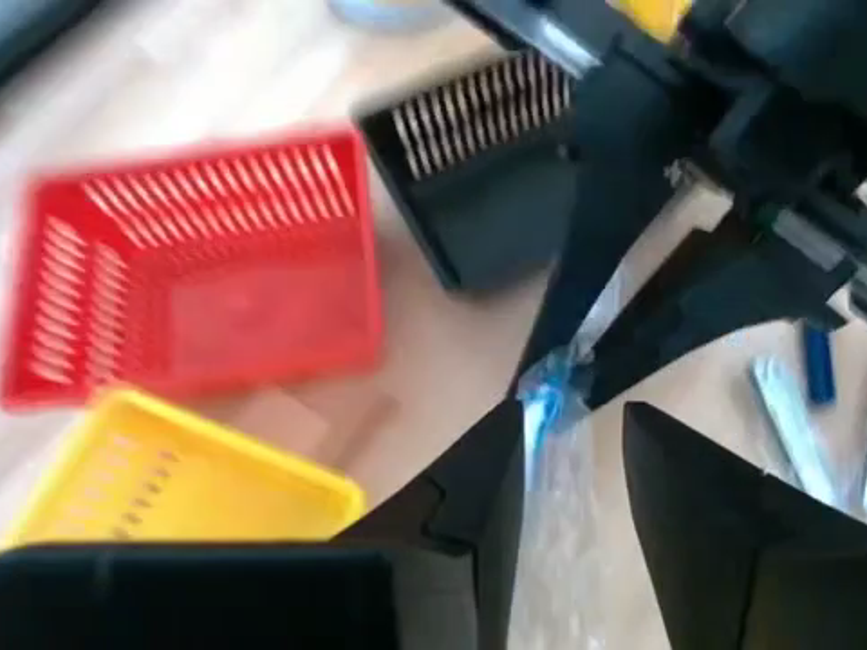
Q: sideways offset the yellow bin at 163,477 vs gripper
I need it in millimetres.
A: From here, 170 millimetres to the left.
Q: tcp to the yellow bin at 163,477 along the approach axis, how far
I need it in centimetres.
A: 12.2 centimetres more.
